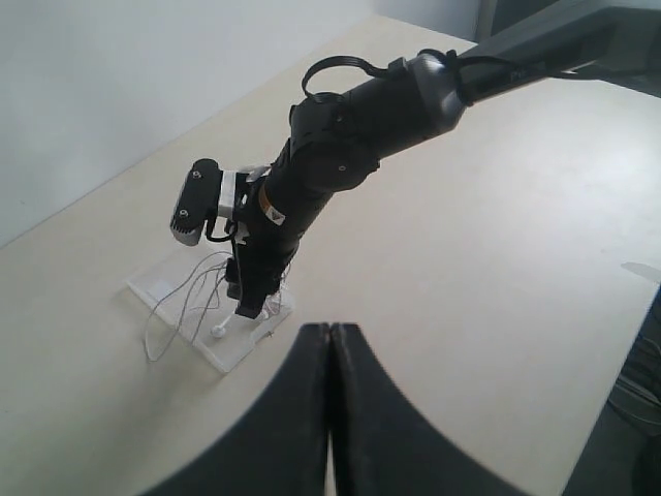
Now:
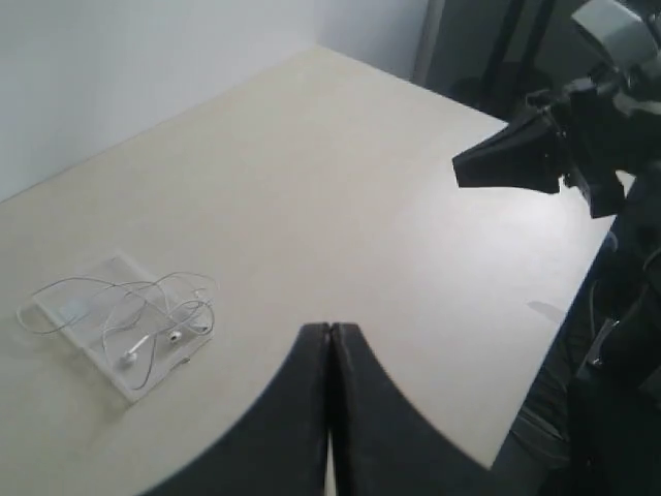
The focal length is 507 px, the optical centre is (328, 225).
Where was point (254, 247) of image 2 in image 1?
[326, 222]
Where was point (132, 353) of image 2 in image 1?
[221, 328]
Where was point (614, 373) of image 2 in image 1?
out of view
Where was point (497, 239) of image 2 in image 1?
[583, 198]
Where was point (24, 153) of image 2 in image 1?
[107, 146]
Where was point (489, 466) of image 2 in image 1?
[585, 438]
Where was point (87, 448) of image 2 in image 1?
[185, 418]
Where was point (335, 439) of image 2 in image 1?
on the gripper
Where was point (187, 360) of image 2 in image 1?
[271, 333]
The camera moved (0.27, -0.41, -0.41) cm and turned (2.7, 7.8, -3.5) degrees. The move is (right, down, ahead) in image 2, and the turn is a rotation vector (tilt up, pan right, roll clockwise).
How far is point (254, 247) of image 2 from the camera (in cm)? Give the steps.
Same point in image 1: (326, 222)
Lens distortion: small
Corrected for the turn = (326, 222) rotated by (-2.7, -7.8, 3.5) degrees = (256, 244)
Shift in y = 244 - 247 = -3 px, too small to triangulate
Depth ≈ 69.3 cm
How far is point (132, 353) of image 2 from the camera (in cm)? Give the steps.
Same point in image 1: (221, 328)
Lens distortion: small
Corrected for the turn = (221, 328) rotated by (-2.7, -7.8, 3.5) degrees = (137, 349)
Shift in x = 137 - 132 = 5 px, too small to triangulate
Depth ≈ 55.8 cm
